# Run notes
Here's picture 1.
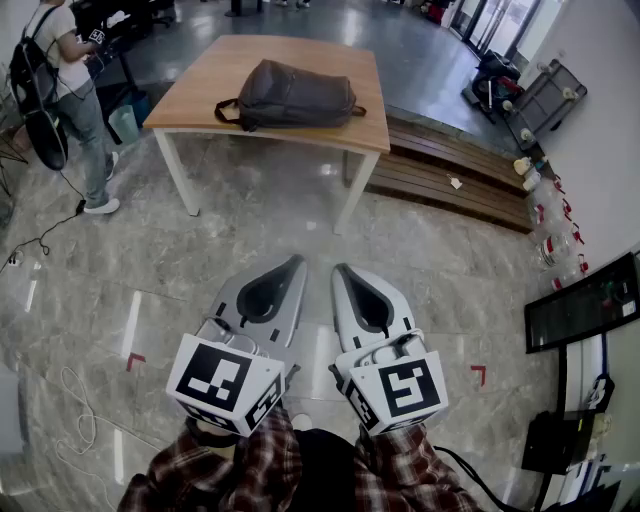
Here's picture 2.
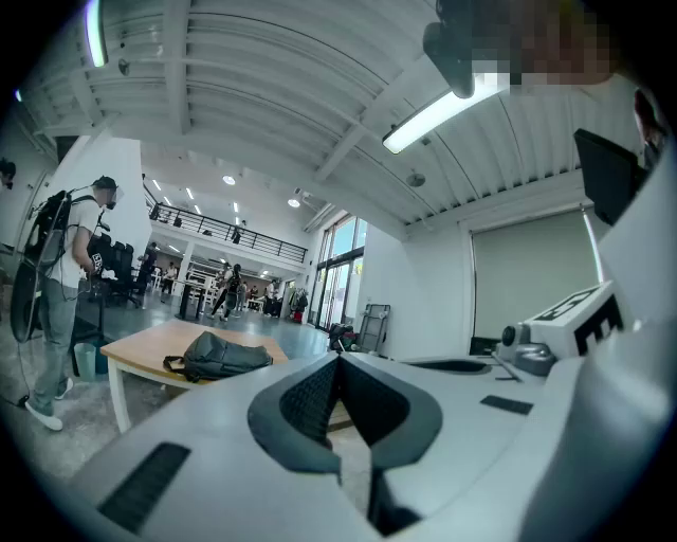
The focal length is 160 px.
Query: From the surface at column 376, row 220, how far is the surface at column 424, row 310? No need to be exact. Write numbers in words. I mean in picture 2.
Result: one hundred seventy-three centimetres
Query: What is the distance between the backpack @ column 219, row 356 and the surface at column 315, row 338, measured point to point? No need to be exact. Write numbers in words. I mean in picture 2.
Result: three hundred eighty-two centimetres
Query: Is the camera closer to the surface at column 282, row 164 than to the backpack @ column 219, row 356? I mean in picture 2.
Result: nope
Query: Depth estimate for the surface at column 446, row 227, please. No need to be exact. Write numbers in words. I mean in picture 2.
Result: two hundred thirty-six centimetres
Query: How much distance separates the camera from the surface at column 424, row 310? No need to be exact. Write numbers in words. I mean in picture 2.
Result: two hundred thirty-seven centimetres
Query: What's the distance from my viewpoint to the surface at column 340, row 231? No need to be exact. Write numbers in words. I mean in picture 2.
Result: six hundred thirty-three centimetres
